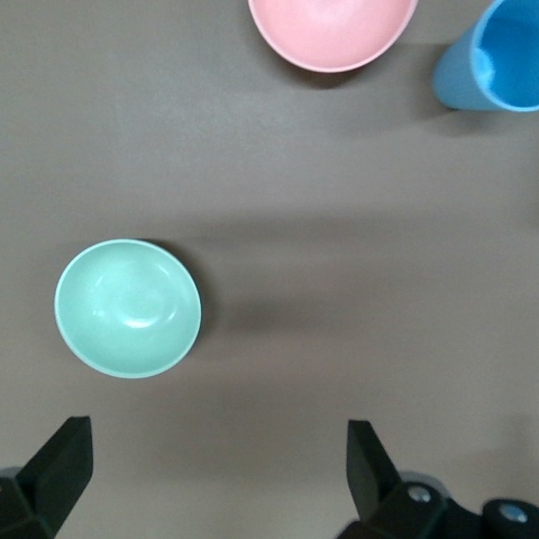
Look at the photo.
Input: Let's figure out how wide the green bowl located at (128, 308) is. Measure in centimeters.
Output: Around 13.6 centimeters, I'd say.
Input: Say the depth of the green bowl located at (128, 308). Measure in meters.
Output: It's about 0.451 meters away.
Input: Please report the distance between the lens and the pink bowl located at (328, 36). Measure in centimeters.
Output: The depth is 38.0 centimeters.
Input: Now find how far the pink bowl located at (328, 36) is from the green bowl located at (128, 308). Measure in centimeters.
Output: My estimate is 32.2 centimeters.
